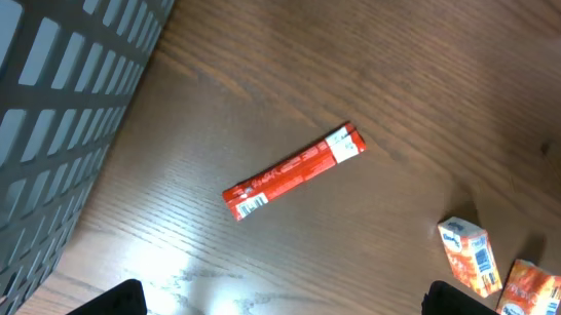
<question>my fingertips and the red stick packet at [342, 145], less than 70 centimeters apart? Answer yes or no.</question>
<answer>yes</answer>
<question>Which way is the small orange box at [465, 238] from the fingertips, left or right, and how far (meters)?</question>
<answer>To be in line with the small orange box at [465, 238], the fingertips should slide 0.190 meters right.</answer>
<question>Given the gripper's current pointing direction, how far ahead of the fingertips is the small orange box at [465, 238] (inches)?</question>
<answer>Projected onto the approach axis, the distance from the fingertips to the small orange box at [465, 238] comes to 8.3 inches.</answer>
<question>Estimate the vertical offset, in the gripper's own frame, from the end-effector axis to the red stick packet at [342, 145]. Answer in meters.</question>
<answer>The gripper's vertical error to the red stick packet at [342, 145], expressed in its own frame, is 0.049 meters down.</answer>
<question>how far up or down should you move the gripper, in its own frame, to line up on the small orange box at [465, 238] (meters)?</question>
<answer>The up/down offset of the small orange box at [465, 238] from the tool axis, in the tool frame, is 0.131 meters down.</answer>
